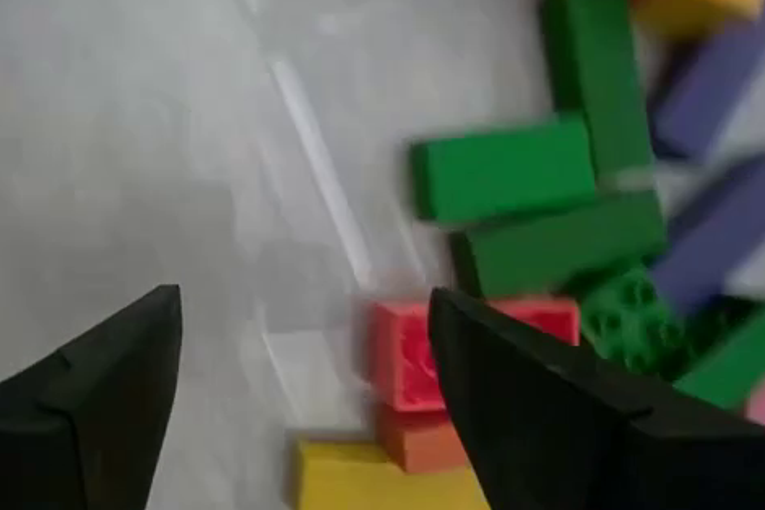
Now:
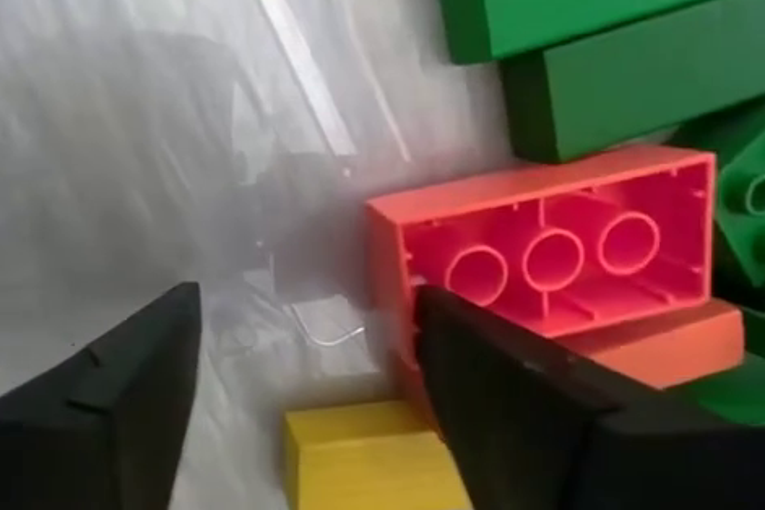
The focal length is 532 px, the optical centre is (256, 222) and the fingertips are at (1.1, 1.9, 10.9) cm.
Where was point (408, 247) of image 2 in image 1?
[403, 331]
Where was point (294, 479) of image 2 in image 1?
[299, 489]
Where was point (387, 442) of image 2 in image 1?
[367, 467]
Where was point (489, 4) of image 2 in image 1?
[437, 190]
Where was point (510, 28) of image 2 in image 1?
[454, 203]
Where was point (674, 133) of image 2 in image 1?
[553, 286]
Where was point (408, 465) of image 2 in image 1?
[381, 487]
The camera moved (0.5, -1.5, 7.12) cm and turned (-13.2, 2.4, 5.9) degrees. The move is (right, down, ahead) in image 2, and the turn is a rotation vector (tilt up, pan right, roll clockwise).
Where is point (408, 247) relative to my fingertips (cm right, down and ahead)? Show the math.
Same point in image 1: (403, 331)
Lens distortion: small
Corrected for the turn = (403, 331) rotated by (13.2, -2.4, -5.9) degrees = (381, 193)
Disparity in y = 193 - 247 = -54 px
Pixels from centre = 193 - 222 = -29 px
Depth = (focal length * move down - pixels from centre * move ahead) / disparity = (532 * (-1.5) - (-29) * 7.12) / (-54) = (-798 - (-206.48)) / (-54) = -591.52 / (-54) = 11.0 cm
Right of the camera = (x - centre x) * depth / focal length = (408 - 256) * 11.0 / 532 = 3.1 cm
Down from the camera = (y - centre y) * depth / focal length = (247 - 222) * 11.0 / 532 = 0.5 cm
Offset = (right, down, depth) - fingertips = (3.1, 0.5, 11.0) - (1.1, 1.9, 10.9) = (2.0, -1.4, 0.1) cm
Would closing now pinch that exact spot? maybe
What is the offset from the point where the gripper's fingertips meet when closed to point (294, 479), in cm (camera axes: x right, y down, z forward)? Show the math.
Same point in image 1: (299, 489)
Lens distortion: small
Corrected for the turn = (299, 489) rotated by (13.2, -2.4, -5.9) degrees = (293, 345)
Disparity in y = 345 - 479 = -134 px
Pixels from centre = 345 - 222 = 123 px
Depth = (focal length * move down - pixels from centre * move ahead) / disparity = (532 * (-1.5) - 123 * 7.12) / (-134) = (-798 - 875.76) / (-134) = -1673.76 / (-134) = 12.5 cm
Right of the camera = (x - centre x) * depth / focal length = (294 - 256) * 12.5 / 532 = 0.9 cm
Down from the camera = (y - centre y) * depth / focal length = (479 - 222) * 12.5 / 532 = 6.0 cm
Offset = (right, down, depth) - fingertips = (0.9, 6.0, 12.5) - (1.1, 1.9, 10.9) = (-0.2, 4.1, 1.6) cm
Would closing now pinch that exact spot? no
